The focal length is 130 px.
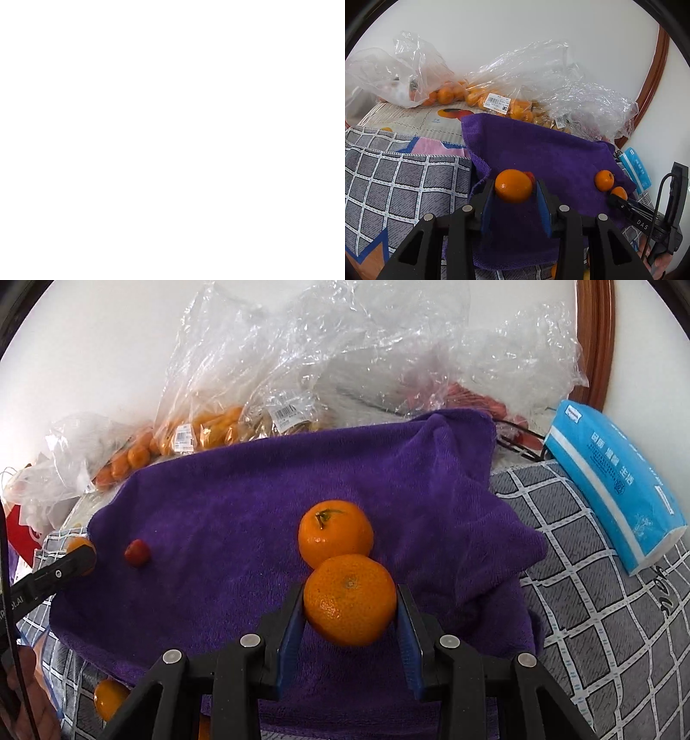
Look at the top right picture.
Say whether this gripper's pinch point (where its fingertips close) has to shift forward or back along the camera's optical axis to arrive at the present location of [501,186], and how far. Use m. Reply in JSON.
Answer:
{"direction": "back", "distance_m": 0.026}

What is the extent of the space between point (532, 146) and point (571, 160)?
87 mm

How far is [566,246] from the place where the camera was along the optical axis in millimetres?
47

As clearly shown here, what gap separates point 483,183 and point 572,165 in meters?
0.190

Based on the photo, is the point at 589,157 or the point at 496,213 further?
the point at 589,157

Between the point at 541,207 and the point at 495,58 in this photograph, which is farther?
the point at 495,58

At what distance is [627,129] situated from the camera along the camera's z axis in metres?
0.385

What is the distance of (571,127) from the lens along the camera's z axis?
0.314 meters

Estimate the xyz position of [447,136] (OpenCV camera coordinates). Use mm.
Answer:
(-109, -21, 192)

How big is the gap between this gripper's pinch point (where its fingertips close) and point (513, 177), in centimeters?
2.5

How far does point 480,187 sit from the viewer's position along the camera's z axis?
0.113 m

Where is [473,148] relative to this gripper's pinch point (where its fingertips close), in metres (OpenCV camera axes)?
(-0.045, -0.036, 0.008)

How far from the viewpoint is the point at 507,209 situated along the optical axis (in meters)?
0.140

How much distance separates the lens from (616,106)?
0.711 feet

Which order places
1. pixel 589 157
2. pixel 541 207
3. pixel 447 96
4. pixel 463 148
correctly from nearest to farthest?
1. pixel 541 207
2. pixel 463 148
3. pixel 447 96
4. pixel 589 157

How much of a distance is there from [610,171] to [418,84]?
0.425 metres

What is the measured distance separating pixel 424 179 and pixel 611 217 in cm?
30.0

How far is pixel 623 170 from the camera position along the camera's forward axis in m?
0.303

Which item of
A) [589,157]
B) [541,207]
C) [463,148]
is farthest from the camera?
[589,157]

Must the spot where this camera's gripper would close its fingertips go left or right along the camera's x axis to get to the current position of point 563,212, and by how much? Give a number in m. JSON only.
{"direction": "right", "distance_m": 0.030}

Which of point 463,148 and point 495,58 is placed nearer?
point 463,148

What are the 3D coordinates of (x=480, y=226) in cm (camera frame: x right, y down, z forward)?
(-2.0, 4.4, 6.5)

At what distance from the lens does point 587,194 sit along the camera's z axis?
197mm

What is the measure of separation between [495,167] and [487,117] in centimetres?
8.2

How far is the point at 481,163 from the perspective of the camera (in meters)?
0.128

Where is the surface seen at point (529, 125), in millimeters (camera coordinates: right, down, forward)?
(26, -42, 233)

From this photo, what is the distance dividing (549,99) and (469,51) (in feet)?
0.810
